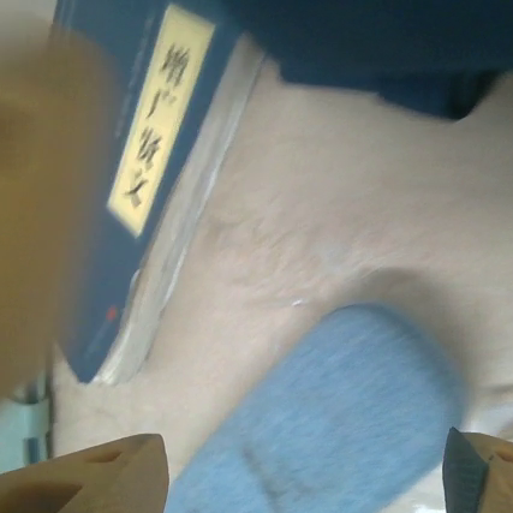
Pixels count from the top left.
Prompt: Would the NumPy slice img[:, img.shape[1] // 2:] include the booklet?
Response: No.

Prompt: If the camera were rotated 180 degrees about its viewing axis, would the booklet appear to the left of the gripper?
Response: No.

